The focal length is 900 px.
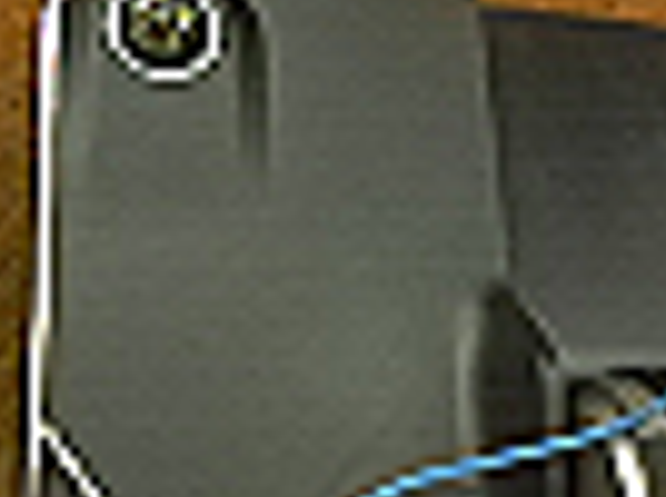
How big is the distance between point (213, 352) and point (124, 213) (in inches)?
3.07

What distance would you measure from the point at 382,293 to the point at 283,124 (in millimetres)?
100

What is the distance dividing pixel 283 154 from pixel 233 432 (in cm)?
14.0

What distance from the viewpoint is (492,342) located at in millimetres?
441

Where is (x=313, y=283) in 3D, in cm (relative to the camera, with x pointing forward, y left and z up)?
(44.5, 0.8, -1.7)

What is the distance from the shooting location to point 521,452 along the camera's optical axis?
15.97 inches

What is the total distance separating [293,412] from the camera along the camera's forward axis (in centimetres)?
42.3

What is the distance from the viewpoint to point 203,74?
1.526ft

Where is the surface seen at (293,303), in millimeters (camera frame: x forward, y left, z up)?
(440, 18, -27)

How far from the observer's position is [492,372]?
0.436 metres

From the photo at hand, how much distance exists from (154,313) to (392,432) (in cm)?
12.3

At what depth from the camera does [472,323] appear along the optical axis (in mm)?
445

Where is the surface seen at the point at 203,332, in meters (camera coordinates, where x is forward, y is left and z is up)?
(0.431, 0.058, -0.040)

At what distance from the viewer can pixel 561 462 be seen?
41.7 centimetres

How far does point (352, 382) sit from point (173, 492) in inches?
3.66

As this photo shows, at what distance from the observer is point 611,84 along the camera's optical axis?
1.831 ft

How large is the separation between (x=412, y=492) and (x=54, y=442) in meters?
0.158

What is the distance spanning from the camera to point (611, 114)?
1.807ft
